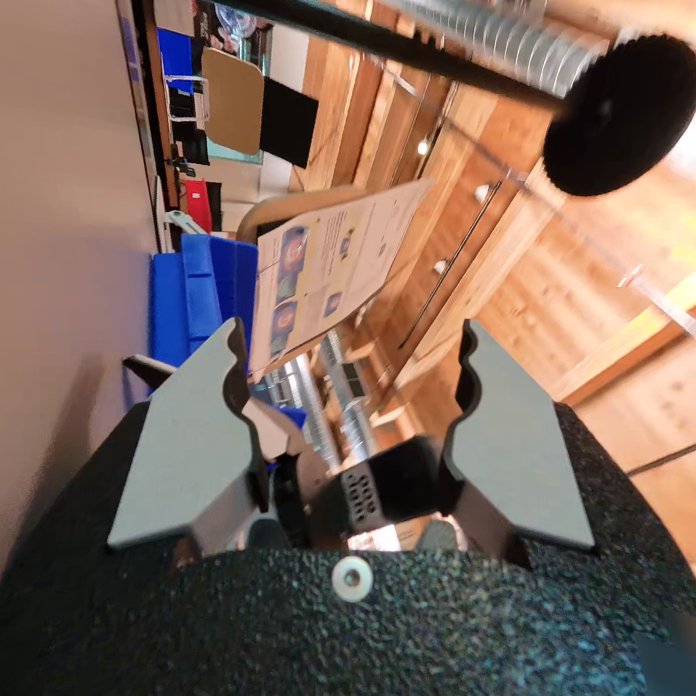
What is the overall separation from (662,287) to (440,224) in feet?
7.53

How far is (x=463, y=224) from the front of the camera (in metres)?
3.57

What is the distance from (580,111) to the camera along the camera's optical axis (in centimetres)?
98.8

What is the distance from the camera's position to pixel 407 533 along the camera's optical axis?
379.2 cm

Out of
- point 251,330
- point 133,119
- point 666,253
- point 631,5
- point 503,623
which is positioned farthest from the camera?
point 666,253

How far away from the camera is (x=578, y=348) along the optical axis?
2.58 m

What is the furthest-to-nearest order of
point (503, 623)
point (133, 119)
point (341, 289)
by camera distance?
1. point (341, 289)
2. point (133, 119)
3. point (503, 623)

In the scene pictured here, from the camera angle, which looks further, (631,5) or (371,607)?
(631,5)

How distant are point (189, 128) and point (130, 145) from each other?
87.92 inches

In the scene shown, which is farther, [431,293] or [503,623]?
[431,293]

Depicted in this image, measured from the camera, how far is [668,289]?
6.731 feet

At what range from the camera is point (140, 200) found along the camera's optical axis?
0.937ft

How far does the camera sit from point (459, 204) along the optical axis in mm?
3601

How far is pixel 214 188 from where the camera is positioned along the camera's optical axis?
2.68 meters

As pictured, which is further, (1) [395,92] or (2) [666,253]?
(1) [395,92]

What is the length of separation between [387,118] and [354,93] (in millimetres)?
1190

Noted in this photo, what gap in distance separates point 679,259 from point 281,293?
8.648 feet

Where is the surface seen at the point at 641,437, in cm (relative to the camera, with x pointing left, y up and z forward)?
(-201.0, -61.3, 222.8)

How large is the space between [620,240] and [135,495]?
3.03 m

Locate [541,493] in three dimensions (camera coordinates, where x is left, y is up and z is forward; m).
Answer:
(-0.039, -0.029, 0.065)

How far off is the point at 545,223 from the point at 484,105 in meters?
1.32

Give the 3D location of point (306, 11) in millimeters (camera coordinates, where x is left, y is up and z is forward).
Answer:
(70, 570, 569)

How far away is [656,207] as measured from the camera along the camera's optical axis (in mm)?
2071
